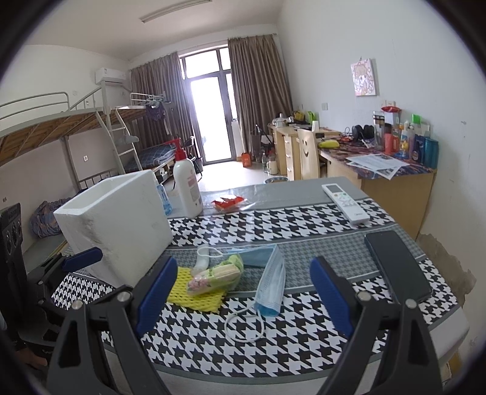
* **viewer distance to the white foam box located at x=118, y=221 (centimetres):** 24.5
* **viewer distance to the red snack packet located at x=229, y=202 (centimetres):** 45.6
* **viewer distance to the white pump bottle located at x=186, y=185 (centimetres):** 42.7
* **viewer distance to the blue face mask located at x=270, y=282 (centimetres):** 22.6
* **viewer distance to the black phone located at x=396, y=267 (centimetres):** 20.2
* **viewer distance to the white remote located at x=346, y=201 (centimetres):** 38.3
